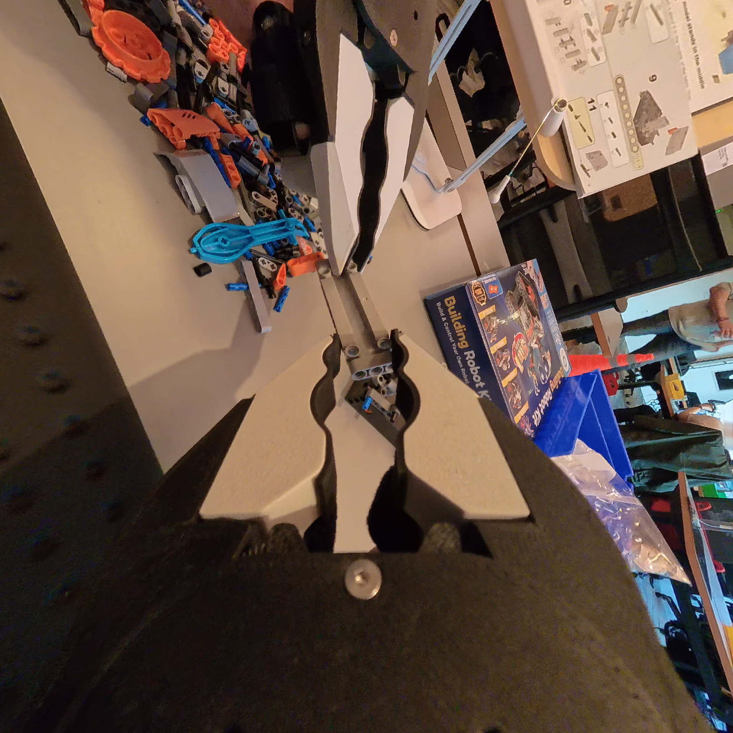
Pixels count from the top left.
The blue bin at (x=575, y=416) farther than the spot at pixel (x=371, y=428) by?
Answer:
123 mm
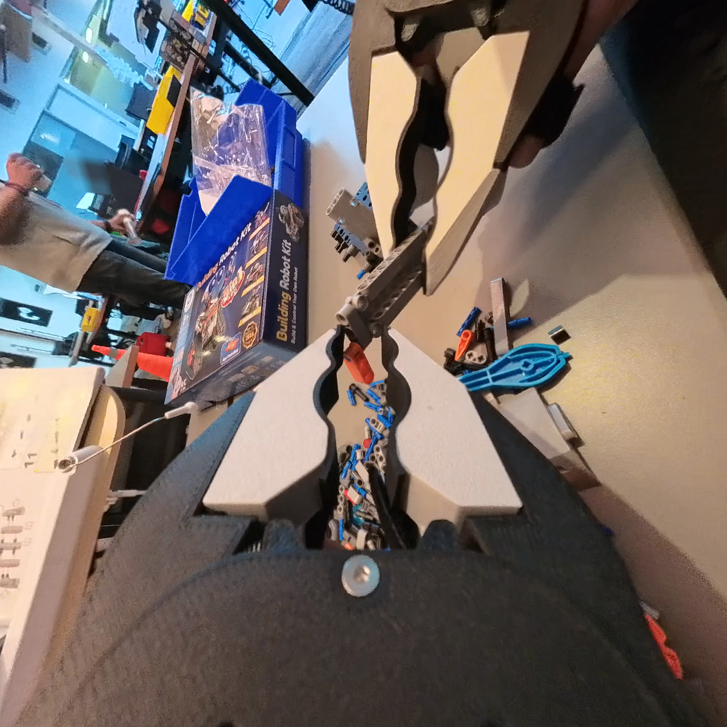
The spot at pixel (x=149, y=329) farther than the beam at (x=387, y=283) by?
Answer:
4245 mm
